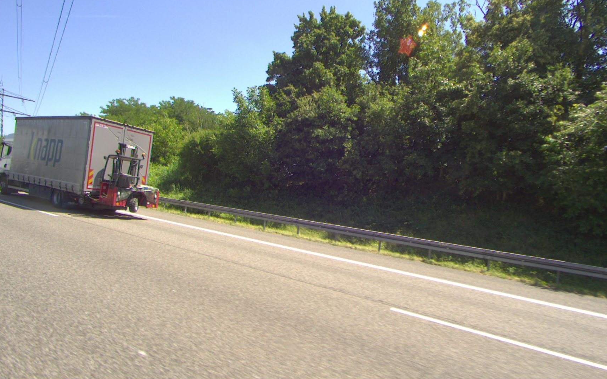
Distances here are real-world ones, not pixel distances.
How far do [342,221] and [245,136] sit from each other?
8804mm

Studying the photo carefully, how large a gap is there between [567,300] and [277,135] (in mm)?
17707

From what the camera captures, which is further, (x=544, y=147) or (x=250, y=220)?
(x=250, y=220)

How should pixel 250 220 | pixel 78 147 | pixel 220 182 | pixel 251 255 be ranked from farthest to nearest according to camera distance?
1. pixel 220 182
2. pixel 250 220
3. pixel 78 147
4. pixel 251 255

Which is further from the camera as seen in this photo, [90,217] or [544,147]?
[544,147]

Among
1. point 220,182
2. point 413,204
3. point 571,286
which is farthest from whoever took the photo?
point 220,182

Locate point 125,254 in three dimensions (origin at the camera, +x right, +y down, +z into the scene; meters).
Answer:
(-3.69, 1.30, 7.35)

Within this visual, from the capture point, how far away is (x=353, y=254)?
11670 mm

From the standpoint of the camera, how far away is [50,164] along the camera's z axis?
49.8 feet

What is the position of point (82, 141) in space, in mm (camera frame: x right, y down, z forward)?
(-8518, -1758, 13919)

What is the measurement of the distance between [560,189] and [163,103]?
54.4 metres

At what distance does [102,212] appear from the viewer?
1561 cm

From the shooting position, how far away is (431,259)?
12.6m

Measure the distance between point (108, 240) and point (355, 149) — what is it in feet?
46.9

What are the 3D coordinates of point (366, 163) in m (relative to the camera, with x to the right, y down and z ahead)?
(3.62, -1.43, 19.71)

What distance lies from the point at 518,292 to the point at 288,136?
638 inches

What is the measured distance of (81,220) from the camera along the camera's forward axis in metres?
11.9

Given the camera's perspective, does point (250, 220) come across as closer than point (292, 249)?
No

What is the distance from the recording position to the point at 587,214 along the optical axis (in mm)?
14919

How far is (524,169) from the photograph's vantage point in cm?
1501

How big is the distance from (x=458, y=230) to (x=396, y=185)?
6.16m

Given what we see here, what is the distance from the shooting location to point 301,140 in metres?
21.9

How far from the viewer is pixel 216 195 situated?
80.4ft
